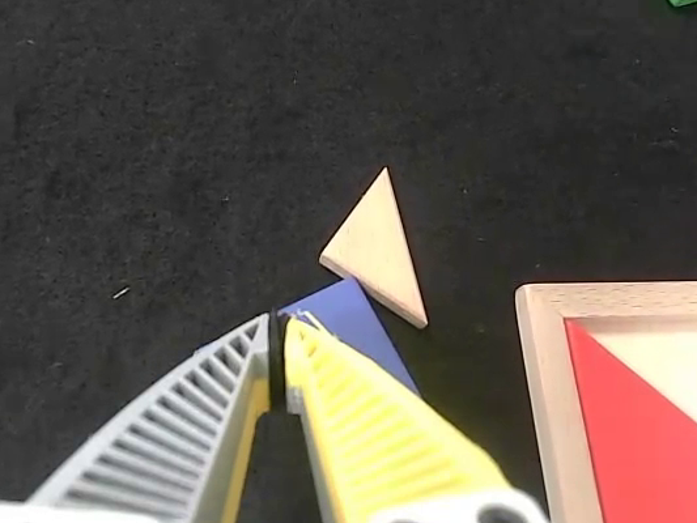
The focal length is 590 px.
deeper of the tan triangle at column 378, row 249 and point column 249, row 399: The tan triangle at column 378, row 249
